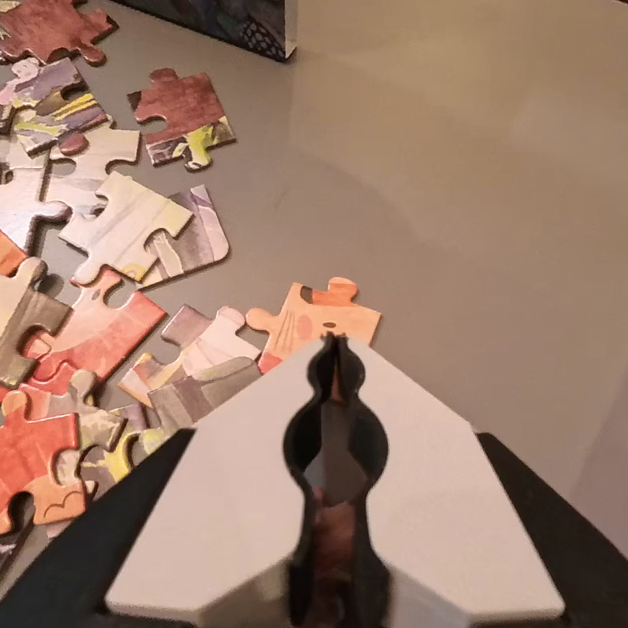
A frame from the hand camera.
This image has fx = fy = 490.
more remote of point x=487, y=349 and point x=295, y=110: point x=295, y=110
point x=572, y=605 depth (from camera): 2.3in
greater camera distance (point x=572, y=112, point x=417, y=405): point x=572, y=112
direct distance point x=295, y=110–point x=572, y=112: 4.2in
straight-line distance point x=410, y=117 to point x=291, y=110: 1.8in
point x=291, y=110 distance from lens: 7.9in
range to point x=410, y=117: 7.8in
